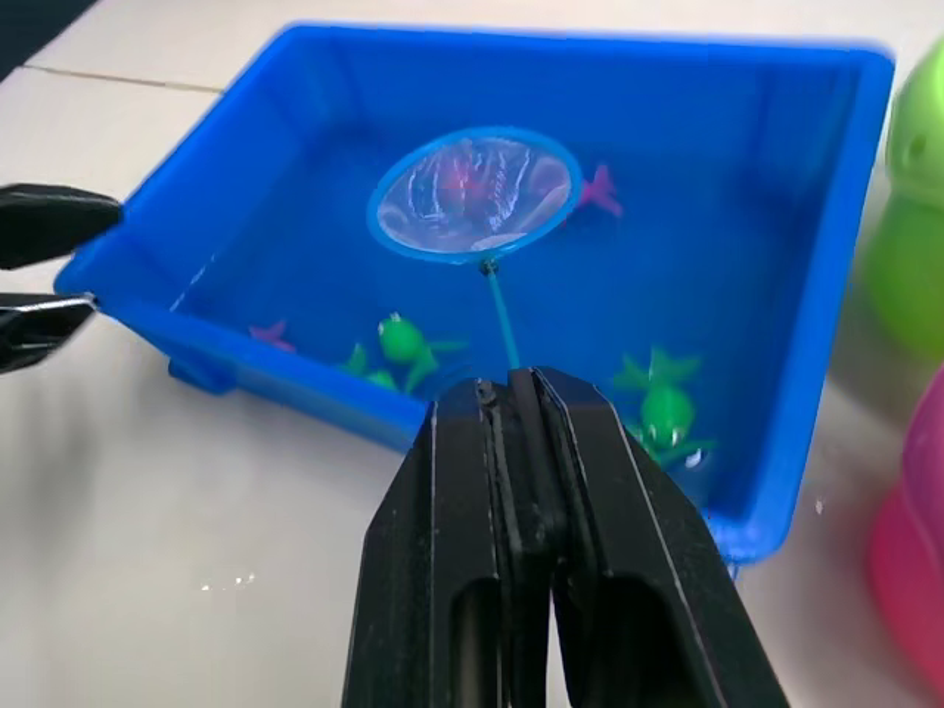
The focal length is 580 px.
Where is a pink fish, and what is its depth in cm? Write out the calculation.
Pixel: (605, 188)
Opposite edges: (599, 207), (608, 169)
Apparent span = √((608 - 599)² + (207 - 169)²) = 39 px
Physical span ≈ 1.9 cm
Distance = focal length × physical span / apparent span = 580 × 1.9 / 39 = 28.3 cm
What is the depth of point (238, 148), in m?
0.290
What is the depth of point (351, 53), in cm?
30.1
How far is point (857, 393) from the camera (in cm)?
21.5
